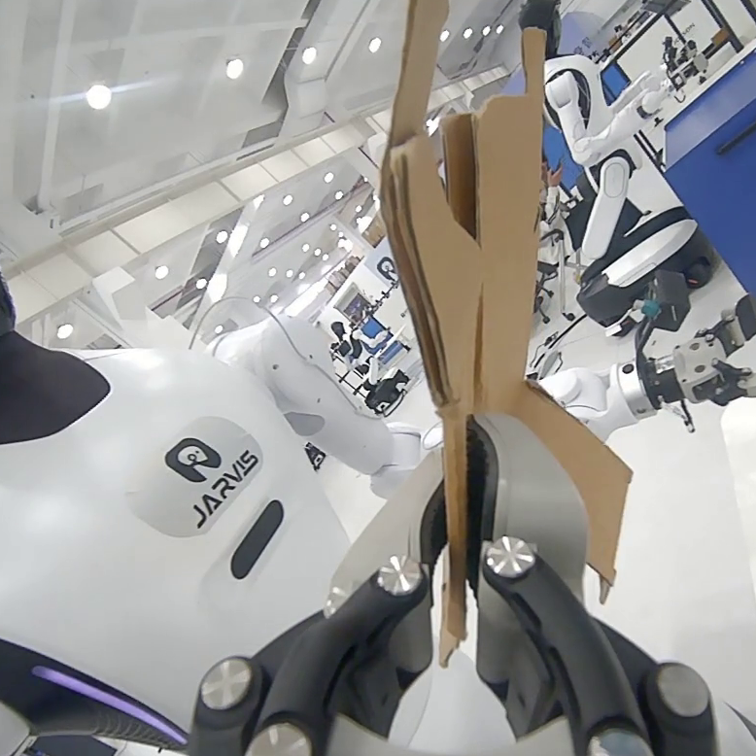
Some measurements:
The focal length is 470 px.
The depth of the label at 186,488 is 30.5 cm.
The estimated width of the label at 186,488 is 6.0 cm.
